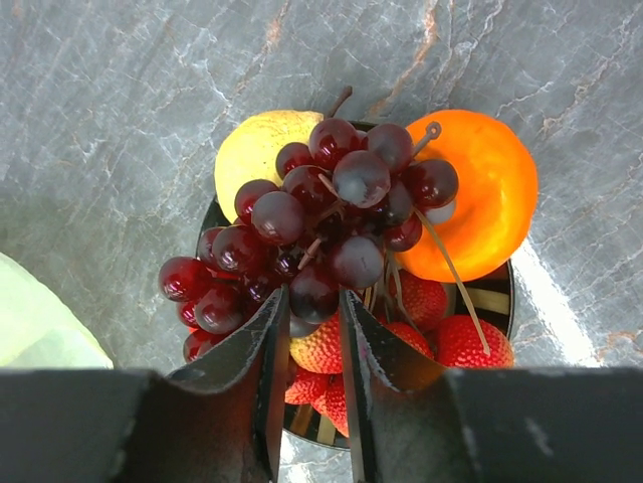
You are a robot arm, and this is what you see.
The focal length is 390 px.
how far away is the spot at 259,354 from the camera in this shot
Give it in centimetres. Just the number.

8.7

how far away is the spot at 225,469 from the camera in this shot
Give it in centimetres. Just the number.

6.2

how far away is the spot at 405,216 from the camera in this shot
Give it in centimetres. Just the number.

15.2

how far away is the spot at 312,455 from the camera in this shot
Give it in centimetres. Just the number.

31.1

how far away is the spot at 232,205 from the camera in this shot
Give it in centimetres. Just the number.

22.4

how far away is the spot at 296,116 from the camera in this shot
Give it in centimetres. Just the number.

21.0

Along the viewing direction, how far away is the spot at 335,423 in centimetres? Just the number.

21.6

